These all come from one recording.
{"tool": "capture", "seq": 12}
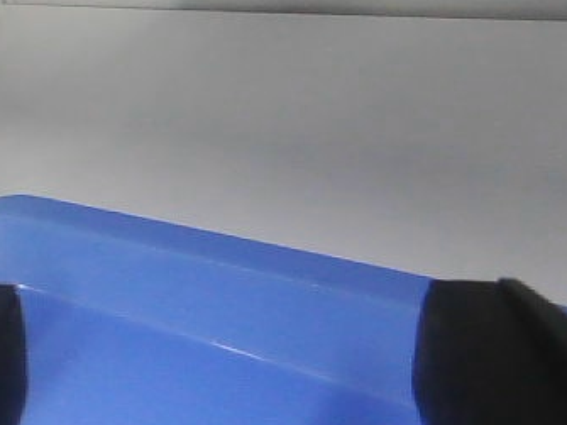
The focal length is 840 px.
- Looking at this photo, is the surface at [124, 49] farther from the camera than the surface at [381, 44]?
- yes
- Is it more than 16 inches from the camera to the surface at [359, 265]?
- no
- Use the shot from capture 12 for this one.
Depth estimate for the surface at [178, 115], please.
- 16.7 inches
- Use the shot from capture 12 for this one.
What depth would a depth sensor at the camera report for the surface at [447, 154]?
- 13.7 inches
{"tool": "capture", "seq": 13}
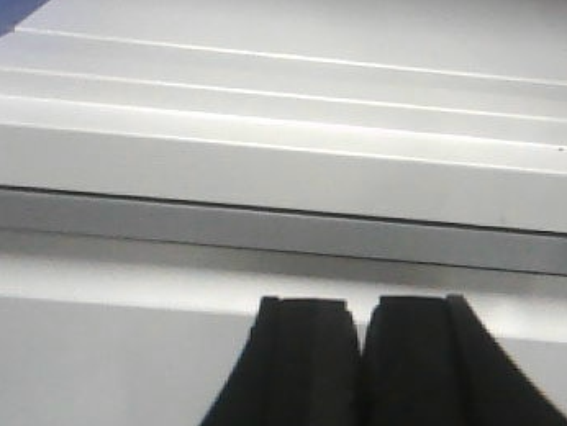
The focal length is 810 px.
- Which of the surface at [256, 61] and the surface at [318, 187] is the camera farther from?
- the surface at [256, 61]
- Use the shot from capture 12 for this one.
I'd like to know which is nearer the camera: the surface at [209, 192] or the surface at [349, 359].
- the surface at [349, 359]
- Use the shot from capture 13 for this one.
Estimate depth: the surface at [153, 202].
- 11.5 inches
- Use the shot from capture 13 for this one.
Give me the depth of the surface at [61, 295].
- 12.2 inches
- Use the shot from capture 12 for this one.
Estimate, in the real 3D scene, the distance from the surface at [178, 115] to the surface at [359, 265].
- 7.5 inches
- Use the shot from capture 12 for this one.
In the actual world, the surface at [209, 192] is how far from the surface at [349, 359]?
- 5.0 inches
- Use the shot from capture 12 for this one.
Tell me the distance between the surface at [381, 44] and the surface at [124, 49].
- 6.5 inches
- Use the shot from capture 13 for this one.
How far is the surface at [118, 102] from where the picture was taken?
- 11.7 inches
